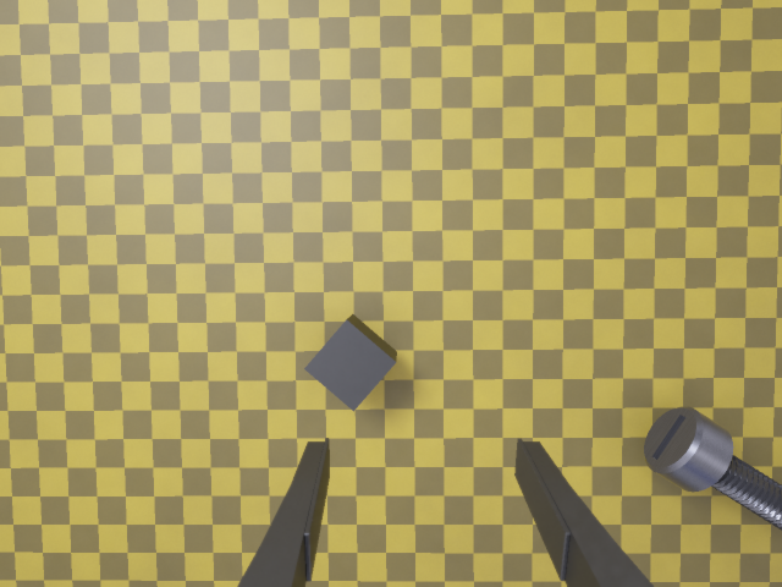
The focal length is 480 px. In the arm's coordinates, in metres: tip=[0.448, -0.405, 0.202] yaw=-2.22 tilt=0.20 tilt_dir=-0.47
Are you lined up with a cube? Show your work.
Cube: pixel (352, 362)
Spot straight below the gripper: (410, 353)
Error right in the picture: about -0.029 m
Error up in the picture: about 0.000 m
Picture right, in the arm's axes = (cos(yaw), sin(yaw)) = (cos(-2.22), sin(-2.22)) = (-0.605, -0.797)
Picture up, in the arm's axes = (-sin(yaw), cos(yaw)) = (0.797, -0.605)
Move = error right * picture right + error up * picture up = -0.029 * (-0.605, -0.797) + 0.000 * (0.797, -0.605) = (0.018, 0.023) m
Target = tip + move = (0.448, -0.405) + (0.018, 0.023) = (0.466, -0.382) m
Length of the move = sqrt(0.018^2 + 0.023^2) = 0.029 m
Lined up (within 0.02 m)? 0.029 >= 0.02, so no
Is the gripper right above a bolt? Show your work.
Bolt: pixel (706, 459)
Spot straight below the gripper: (410, 353)
Error right in the picture: about 0.139 m
Error up in the picture: about -0.043 m
Picture right, in the arm's axes = (cos(yaw), sin(yaw)) = (cos(-2.22), sin(-2.22)) = (-0.605, -0.797)
Picture up, in the arm's axes = (-sin(yaw), cos(yaw)) = (0.797, -0.605)
Move = error right * picture right + error up * picture up = 0.139 * (-0.605, -0.797) + (-0.043) * (0.797, -0.605) = (-0.118, -0.085) m
Target = tip + move = (0.448, -0.405) + (-0.118, -0.085) = (0.330, -0.490) m
Length of the move = sqrt((-0.118)^2 + (-0.085)^2) = 0.145 m
Lined up (within 0.02 m)? 0.145 >= 0.02, so no
